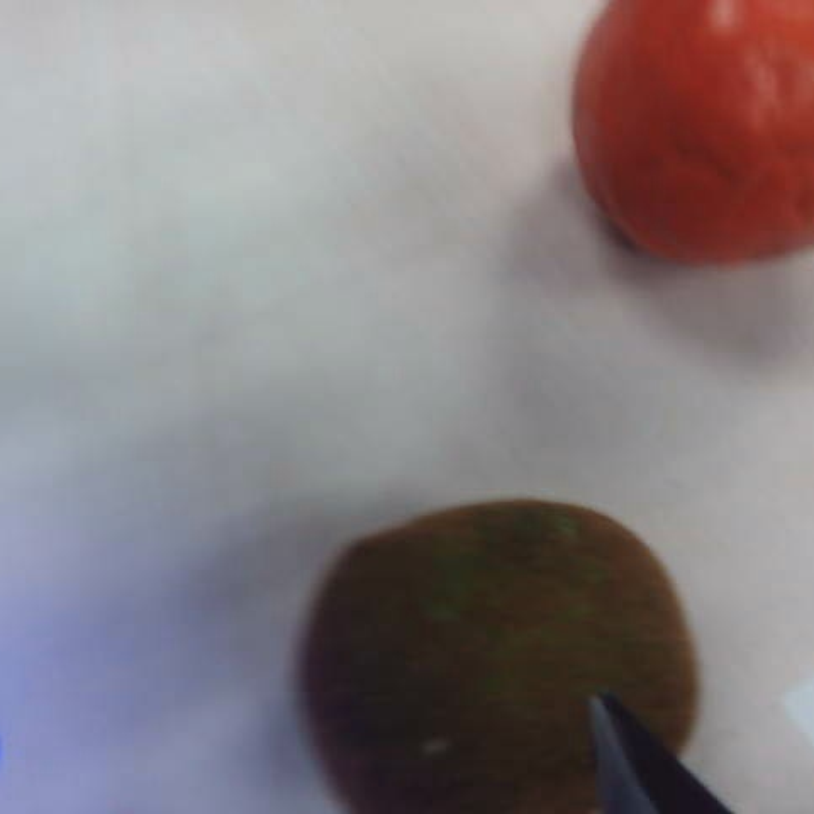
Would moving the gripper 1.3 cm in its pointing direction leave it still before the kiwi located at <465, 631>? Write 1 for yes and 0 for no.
1
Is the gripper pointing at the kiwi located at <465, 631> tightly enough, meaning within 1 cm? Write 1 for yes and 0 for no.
0
